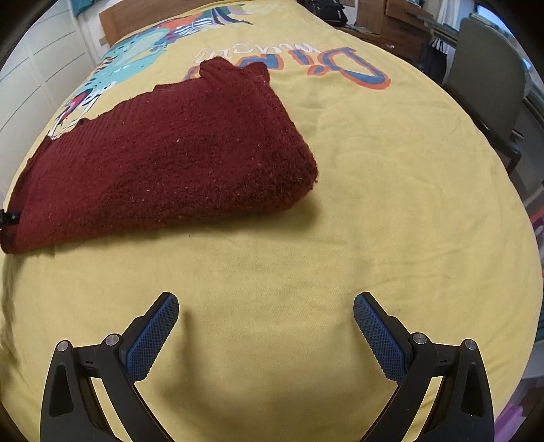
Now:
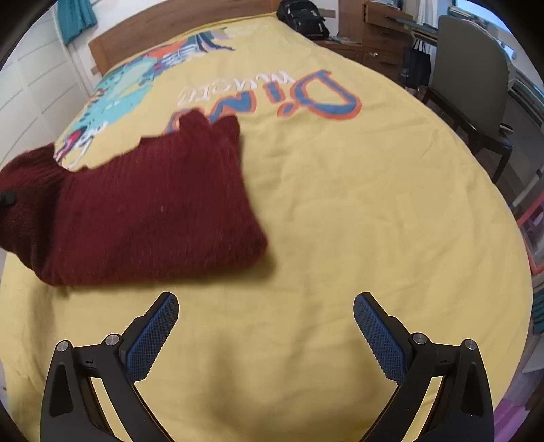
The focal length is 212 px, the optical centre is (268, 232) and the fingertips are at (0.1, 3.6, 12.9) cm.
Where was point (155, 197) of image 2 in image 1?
[169, 130]
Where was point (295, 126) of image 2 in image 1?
[328, 85]
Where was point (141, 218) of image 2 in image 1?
[151, 151]
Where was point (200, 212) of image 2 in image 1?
[228, 143]
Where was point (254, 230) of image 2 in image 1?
[305, 152]
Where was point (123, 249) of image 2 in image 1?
[123, 187]
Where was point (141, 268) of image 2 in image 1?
[144, 208]
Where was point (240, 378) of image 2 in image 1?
[269, 357]
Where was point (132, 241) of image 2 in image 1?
[136, 177]
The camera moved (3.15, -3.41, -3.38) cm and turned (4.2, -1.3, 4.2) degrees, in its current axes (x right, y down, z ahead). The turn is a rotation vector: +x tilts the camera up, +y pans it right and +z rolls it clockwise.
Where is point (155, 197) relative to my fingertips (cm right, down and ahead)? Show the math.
Same point in image 1: (169, 130)
Lens distortion: too large to triangulate
Depth by eye ≈ 21.2 cm
Right of the camera ≈ -12.8 cm
Down from the camera ≈ -4.0 cm
Offset = (right, down, depth) - fingertips = (-12.8, -4.0, 21.2) - (0.1, 3.6, 12.9) = (-12.9, -7.6, 8.3) cm
Would the fingertips close on that exact spot? no
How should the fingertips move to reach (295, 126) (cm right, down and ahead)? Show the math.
Same point in image 1: (328, 85)
Lens distortion: too large to triangulate
Depth by eye ≈ 26.7 cm
Right of the camera ≈ 3.8 cm
Down from the camera ≈ -14.8 cm
Offset = (right, down, depth) - fingertips = (3.8, -14.8, 26.7) - (0.1, 3.6, 12.9) = (3.7, -18.4, 13.8) cm
Would the fingertips close on that exact spot? no
